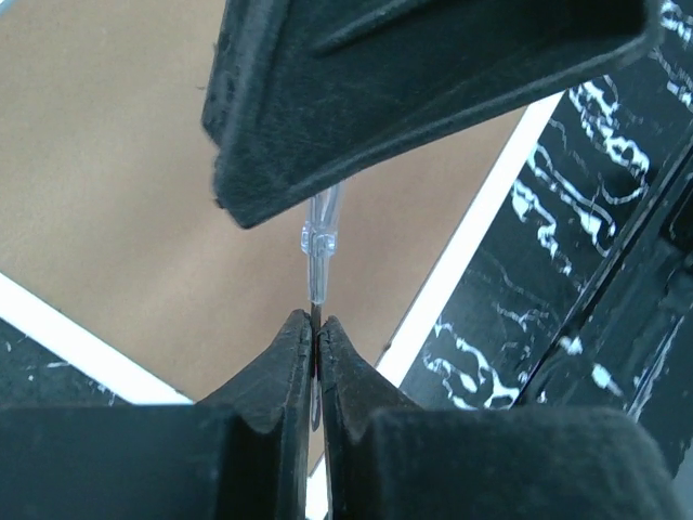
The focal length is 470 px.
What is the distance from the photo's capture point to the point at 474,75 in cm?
8.7

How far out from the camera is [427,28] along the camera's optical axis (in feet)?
0.272

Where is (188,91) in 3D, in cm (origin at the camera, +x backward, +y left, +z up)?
(-29.1, 9.9, 10.6)

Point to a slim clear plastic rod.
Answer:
(322, 237)

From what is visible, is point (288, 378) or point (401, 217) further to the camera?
point (401, 217)

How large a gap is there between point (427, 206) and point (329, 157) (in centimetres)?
23.7

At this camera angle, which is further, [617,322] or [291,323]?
[617,322]

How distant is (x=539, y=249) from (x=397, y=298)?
13.1 centimetres

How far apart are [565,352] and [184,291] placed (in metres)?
0.273

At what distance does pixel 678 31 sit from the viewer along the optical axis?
444 millimetres

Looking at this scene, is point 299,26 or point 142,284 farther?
point 142,284

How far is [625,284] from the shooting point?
0.375 meters

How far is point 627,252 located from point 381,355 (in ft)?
0.758

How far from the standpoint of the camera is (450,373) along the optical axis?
32.0 cm

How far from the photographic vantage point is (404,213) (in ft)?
1.027

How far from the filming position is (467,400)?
0.320 m

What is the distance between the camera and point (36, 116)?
262 mm

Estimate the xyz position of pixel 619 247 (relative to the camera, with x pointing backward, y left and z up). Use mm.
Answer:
(-379, -217, 10)
